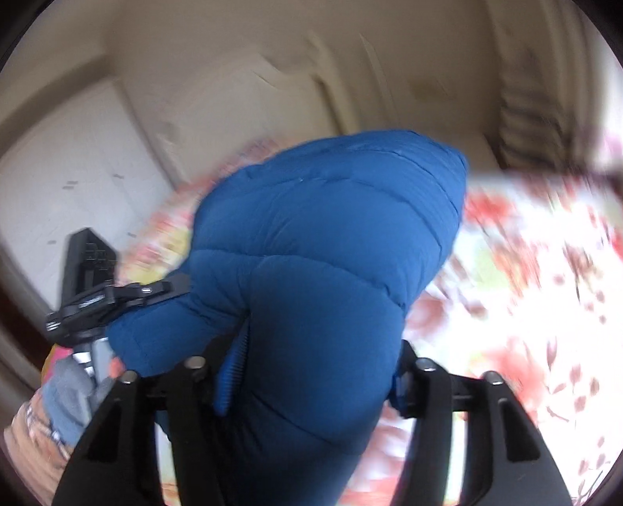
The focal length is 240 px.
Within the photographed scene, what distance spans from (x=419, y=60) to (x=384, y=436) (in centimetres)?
108.0

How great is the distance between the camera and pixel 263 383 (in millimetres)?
85

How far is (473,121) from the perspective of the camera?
0.71 m

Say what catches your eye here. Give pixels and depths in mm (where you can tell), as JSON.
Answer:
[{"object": "floral bed", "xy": [530, 273]}, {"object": "white headboard", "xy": [254, 108], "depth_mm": 1091}]

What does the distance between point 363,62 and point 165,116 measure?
1.55 m

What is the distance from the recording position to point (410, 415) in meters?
0.06

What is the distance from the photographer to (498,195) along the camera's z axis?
10.80 inches

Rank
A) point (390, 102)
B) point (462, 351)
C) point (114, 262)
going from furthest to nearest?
point (390, 102), point (114, 262), point (462, 351)

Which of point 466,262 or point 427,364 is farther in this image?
point 466,262

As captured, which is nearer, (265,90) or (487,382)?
(487,382)

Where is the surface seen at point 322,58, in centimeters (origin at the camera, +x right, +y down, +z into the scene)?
(4.6, -80.1, 76.8)

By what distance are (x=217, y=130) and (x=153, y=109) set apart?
839 millimetres

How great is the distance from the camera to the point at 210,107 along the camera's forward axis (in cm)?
118.8

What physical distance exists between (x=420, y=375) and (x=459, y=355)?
0.14m

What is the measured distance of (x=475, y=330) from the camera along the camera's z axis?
17.3 centimetres

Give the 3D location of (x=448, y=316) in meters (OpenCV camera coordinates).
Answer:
(0.127, 0.059, 0.195)

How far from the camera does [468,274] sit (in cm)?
21.6

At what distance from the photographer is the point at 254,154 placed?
105.1 cm
